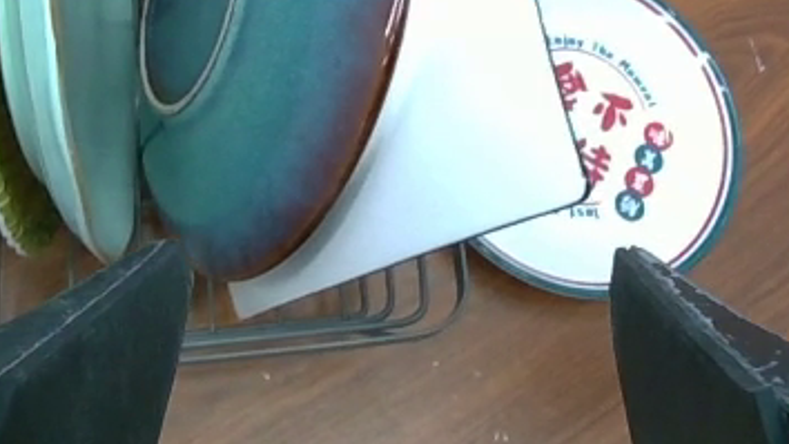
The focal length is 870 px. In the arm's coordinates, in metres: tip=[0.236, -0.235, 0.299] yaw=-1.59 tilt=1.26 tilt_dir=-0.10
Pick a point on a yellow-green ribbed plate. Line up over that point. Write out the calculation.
Yellow-green ribbed plate: pixel (21, 204)
Going straight down, the gripper lands at: (260, 405)
Offset right in the image ≈ -0.094 m
Offset up in the image ≈ 0.052 m
Image right, in the arm's axes = (cos(yaw), sin(yaw)) = (cos(-1.59), sin(-1.59)) = (-0.019, -1.000)
Image up, in the arm's axes = (-sin(yaw), cos(yaw)) = (1.000, -0.019)
Move = offset right × image right + offset up × image up = -0.094 × (-0.019, -1.000) + 0.052 × (1.000, -0.019) = (0.054, 0.093) m
Goal = tip + move = (0.236, -0.235) + (0.054, 0.093) = (0.290, -0.142) m
Distance to move = √(0.054² + 0.093²) = 0.108 m
Lined up already (within 0.02 m)? 0.108 ≥ 0.02, so no
